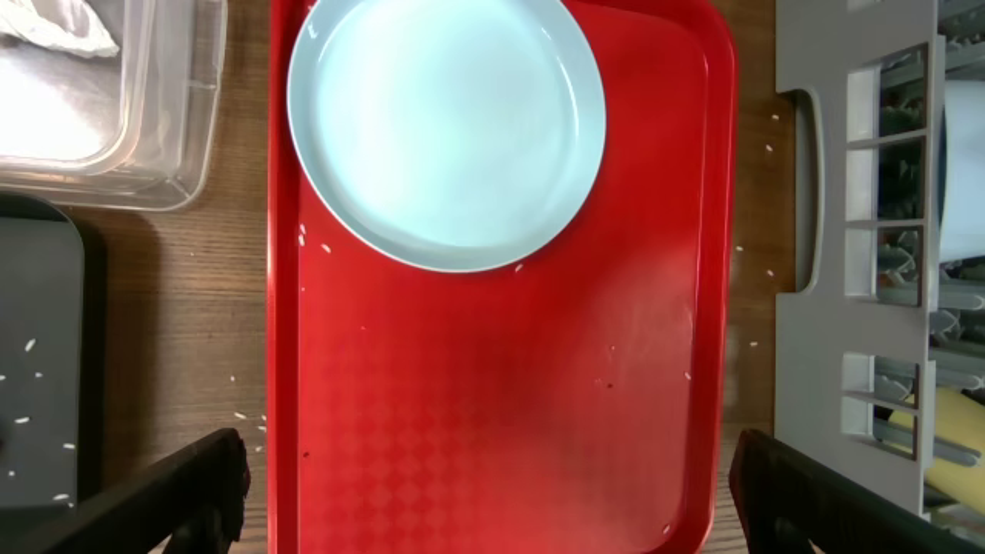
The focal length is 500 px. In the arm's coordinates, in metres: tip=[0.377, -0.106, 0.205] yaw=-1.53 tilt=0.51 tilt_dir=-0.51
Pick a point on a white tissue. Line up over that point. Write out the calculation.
White tissue: at (56, 23)
Going straight down, the gripper lands at: (393, 324)
Error right in the picture ≈ -0.155 m
Error up in the picture ≈ 0.145 m
Picture right, in the arm's axes = (cos(yaw), sin(yaw)) = (cos(-1.53), sin(-1.53)) = (0.041, -0.999)
Picture up, in the arm's axes = (-sin(yaw), cos(yaw)) = (0.999, 0.041)
Move = error right × picture right + error up × picture up = -0.155 × (0.041, -0.999) + 0.145 × (0.999, 0.041) = (0.138, 0.161) m
Goal = tip + move = (0.377, -0.106) + (0.138, 0.161) = (0.515, 0.055) m
Length of the move = √(0.138² + 0.161²) = 0.212 m
Lined up before the move (within 0.02 m)? 0.212 ≥ 0.02, so no
